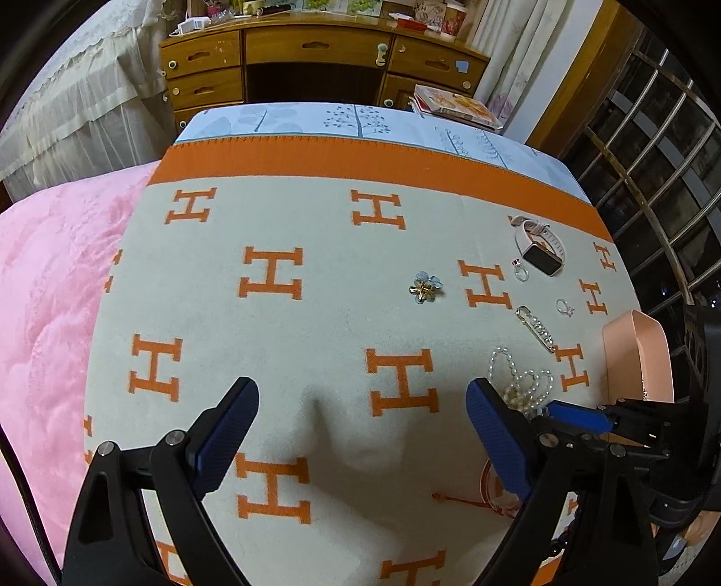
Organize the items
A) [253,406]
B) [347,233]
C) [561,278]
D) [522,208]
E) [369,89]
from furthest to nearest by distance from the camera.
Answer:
1. [369,89]
2. [522,208]
3. [561,278]
4. [347,233]
5. [253,406]

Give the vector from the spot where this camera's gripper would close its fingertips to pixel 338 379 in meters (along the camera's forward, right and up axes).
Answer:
(0.041, -0.013, -0.012)

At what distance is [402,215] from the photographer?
23.7 cm

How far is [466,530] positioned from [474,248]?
9.22 inches

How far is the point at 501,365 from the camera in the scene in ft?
0.63

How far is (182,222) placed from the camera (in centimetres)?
20.3

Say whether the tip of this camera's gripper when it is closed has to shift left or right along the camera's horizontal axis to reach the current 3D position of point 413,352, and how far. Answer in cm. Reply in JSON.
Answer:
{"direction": "right", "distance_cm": 3.8}

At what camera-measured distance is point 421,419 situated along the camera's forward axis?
168mm

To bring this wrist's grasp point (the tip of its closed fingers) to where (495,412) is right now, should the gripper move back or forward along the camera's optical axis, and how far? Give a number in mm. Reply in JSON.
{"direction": "back", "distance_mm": 45}

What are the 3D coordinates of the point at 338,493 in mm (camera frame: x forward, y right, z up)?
(141, -13, -114)

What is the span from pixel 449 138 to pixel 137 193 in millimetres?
540

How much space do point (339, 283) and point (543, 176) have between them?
1.266ft

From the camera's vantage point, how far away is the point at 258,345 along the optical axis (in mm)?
173

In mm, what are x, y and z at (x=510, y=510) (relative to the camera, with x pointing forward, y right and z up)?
(142, 114, -154)

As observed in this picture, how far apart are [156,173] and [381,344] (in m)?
0.30

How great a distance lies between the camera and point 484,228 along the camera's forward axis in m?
0.25

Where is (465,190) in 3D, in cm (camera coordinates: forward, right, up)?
(27.1, 11.7, 12.7)

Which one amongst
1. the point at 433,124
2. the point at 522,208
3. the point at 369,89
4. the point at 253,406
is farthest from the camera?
the point at 369,89

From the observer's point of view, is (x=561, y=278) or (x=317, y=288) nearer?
(x=317, y=288)

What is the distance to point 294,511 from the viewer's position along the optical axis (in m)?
0.13

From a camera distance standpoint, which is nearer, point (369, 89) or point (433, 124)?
point (433, 124)

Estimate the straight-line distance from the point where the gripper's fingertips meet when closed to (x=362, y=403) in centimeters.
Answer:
4.6

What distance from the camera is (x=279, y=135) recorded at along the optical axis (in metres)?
0.27

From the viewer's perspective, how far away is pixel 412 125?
12.66 inches

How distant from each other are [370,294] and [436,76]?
3.218ft

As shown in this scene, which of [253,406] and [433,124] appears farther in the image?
[433,124]

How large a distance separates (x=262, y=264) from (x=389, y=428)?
0.15m
